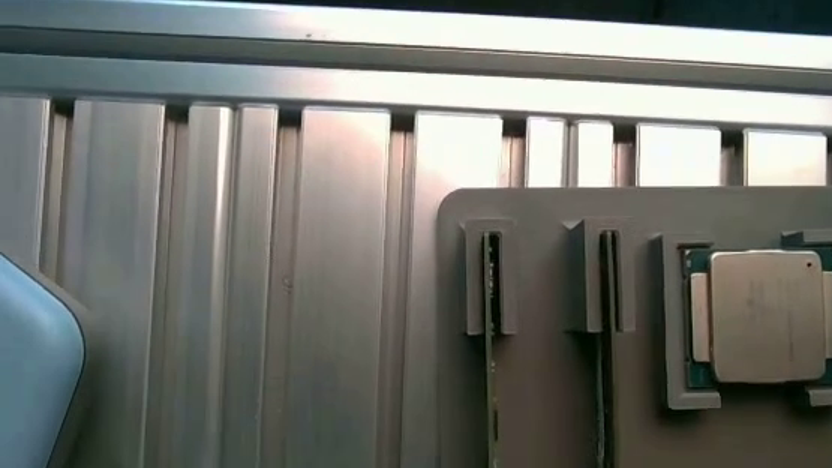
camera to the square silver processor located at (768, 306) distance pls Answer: About 189 mm.
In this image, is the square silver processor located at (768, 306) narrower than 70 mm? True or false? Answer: true
